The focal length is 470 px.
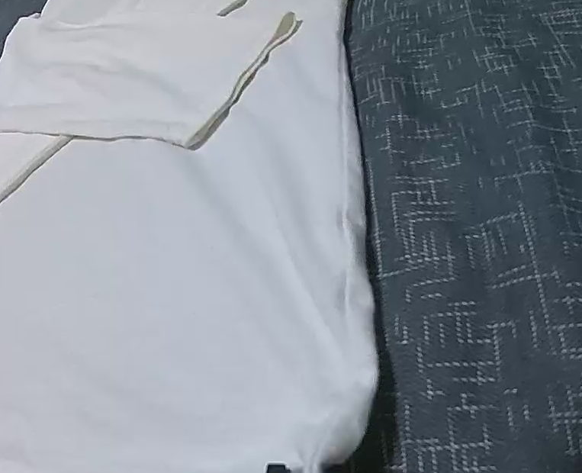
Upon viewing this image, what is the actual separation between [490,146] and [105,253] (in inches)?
7.87

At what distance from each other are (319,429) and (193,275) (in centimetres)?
9.9

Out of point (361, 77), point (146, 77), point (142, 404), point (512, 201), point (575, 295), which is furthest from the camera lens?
point (146, 77)

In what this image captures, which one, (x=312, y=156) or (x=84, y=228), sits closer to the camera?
(x=312, y=156)

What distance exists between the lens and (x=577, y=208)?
134 millimetres

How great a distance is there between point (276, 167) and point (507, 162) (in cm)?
10.1

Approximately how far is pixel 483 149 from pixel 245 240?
104 mm

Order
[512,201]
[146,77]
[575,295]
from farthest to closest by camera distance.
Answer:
[146,77]
[512,201]
[575,295]

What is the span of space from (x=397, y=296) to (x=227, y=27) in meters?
0.240

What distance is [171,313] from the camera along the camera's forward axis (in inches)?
7.97

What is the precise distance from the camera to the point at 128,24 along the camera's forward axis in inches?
15.07

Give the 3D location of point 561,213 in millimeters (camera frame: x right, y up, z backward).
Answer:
(87, 12, -136)

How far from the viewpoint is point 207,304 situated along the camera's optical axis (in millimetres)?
194

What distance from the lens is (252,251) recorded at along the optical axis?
196mm

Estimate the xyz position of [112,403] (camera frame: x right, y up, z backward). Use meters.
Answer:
(-0.082, -0.072, -0.192)

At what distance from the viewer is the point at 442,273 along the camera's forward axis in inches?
5.78

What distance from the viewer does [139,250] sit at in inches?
9.27

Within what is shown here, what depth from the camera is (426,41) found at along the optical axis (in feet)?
0.696

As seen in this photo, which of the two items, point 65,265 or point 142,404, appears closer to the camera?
point 142,404

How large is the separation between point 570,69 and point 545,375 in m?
0.131

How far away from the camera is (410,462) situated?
4.84 inches

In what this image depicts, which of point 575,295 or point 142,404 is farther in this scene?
point 142,404

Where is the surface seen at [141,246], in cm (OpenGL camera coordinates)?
(-7.7, -0.3, -23.6)
